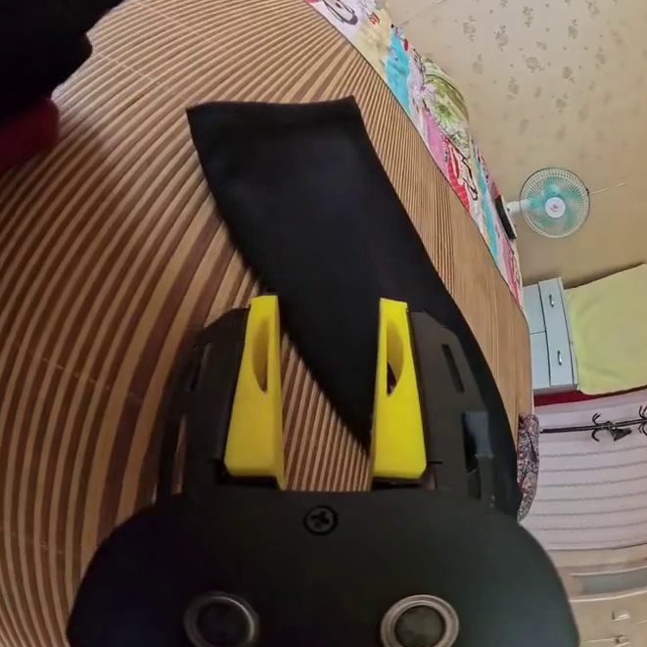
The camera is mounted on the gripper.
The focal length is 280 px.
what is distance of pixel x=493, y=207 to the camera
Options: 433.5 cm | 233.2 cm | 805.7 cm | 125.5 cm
125.5 cm
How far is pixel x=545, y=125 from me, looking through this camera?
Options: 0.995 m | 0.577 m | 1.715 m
0.995 m
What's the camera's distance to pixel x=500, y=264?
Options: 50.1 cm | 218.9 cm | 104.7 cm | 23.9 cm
104.7 cm
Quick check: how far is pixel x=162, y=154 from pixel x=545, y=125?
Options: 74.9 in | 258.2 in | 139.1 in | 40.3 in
74.9 in
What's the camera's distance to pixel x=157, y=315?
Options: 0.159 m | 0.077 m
0.159 m
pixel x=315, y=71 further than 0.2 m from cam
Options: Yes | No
Yes
